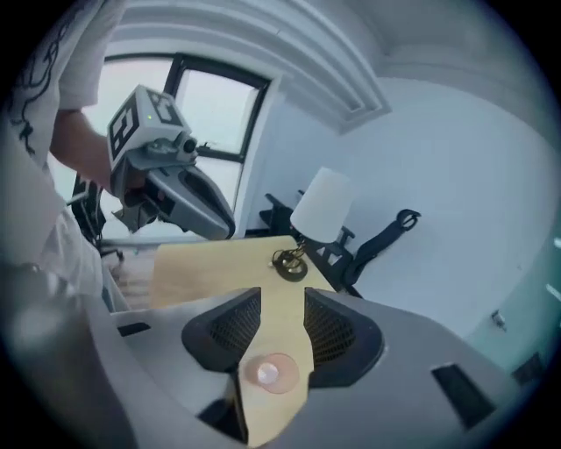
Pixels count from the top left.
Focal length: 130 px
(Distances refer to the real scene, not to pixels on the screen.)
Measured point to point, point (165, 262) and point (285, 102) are 1.50 metres apart.
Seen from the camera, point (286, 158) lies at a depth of 1.37 metres.
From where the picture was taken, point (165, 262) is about 0.34 metres away.
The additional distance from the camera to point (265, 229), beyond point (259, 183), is 0.41 metres.
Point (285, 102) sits 1.00 metres from the camera.
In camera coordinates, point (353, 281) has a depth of 1.01 metres.
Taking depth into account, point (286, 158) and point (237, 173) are 0.58 metres apart.
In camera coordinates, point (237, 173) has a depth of 1.46 metres.
